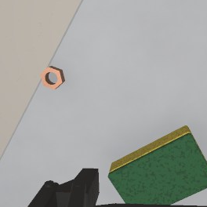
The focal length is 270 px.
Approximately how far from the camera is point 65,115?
0.294 m

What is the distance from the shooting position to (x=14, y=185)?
32.4 centimetres

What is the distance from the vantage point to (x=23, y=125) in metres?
0.304

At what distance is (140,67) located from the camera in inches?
10.61

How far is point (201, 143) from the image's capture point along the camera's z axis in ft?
0.910

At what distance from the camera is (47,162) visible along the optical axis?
0.310 meters

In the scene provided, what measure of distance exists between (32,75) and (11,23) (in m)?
0.171

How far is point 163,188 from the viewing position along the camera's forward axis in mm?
263

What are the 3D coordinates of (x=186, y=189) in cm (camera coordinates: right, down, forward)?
(8.3, 8.6, 26.0)

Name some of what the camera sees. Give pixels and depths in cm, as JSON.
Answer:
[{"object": "sponge", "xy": [162, 171], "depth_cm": 25.9}, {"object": "nut", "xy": [47, 80], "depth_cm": 28.1}]

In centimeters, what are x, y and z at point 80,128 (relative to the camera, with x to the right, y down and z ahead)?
(-2.4, 2.7, 29.4)

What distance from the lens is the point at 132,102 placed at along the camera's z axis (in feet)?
0.915
